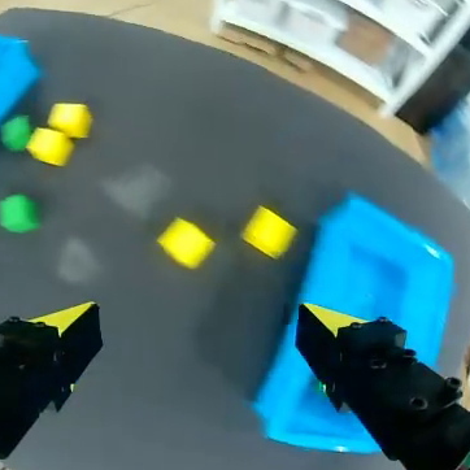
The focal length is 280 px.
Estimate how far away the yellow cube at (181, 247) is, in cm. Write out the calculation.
Real size ≈ 3.5 cm
Edges: (173, 258), (197, 229)
Size in the image = √((197 − 173)² + (258 − 229)²) = 38 px
Distance = focal length × real size / size in the image = 280 × 3.5 / 38 = 25.8 cm
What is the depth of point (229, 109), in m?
0.327
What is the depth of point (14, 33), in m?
0.367
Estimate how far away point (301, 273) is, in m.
0.274
